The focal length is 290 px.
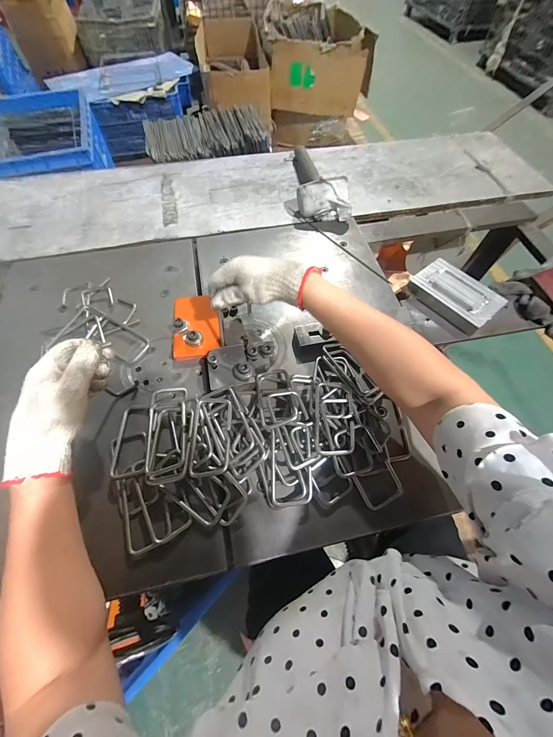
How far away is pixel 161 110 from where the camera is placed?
1898 mm

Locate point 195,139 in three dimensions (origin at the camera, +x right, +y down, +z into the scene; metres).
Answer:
(-0.392, -1.115, 1.402)

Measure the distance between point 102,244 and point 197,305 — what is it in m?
0.282

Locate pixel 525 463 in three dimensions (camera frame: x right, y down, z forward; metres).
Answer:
(0.194, 0.074, 0.225)

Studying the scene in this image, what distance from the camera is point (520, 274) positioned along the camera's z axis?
1.834 ft

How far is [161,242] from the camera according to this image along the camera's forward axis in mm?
601

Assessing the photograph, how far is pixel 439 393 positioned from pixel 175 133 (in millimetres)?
1758

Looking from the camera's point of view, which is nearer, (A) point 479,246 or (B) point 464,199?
(B) point 464,199

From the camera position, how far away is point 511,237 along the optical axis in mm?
744

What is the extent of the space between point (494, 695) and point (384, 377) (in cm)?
25.2

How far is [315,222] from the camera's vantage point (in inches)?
25.32

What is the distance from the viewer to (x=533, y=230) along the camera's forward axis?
69.5 cm

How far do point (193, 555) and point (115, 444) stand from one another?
0.592 ft

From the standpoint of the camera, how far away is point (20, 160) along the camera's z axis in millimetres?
1190

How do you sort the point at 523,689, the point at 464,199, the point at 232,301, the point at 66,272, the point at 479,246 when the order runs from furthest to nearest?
1. the point at 479,246
2. the point at 464,199
3. the point at 66,272
4. the point at 232,301
5. the point at 523,689

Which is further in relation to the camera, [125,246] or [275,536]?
[125,246]

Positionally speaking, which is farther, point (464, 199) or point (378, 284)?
point (464, 199)

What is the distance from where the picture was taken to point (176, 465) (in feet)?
1.170

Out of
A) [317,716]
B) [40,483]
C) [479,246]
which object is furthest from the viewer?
[479,246]

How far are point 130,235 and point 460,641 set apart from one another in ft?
2.537

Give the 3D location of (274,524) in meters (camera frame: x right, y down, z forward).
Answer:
(-0.003, 0.195, 0.360)

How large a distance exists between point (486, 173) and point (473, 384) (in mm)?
771

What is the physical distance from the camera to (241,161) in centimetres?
77.7
